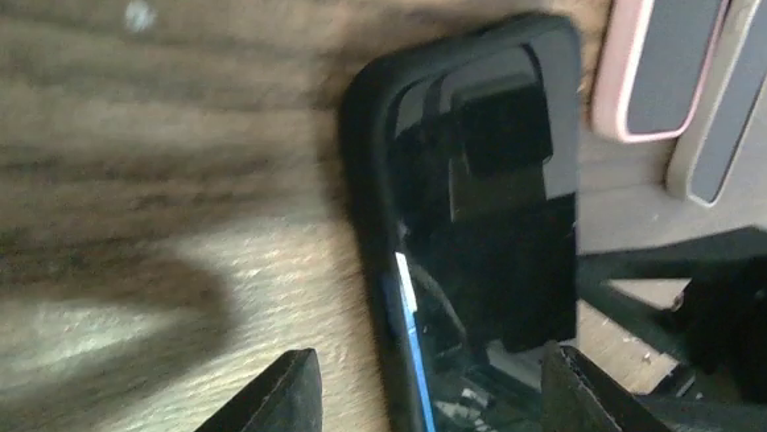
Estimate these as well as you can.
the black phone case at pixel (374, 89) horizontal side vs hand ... Left
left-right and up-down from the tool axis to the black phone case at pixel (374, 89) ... 11 millimeters left; 48 millimeters up
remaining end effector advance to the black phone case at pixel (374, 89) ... 24 millimeters
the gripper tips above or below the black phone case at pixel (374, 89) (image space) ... Below
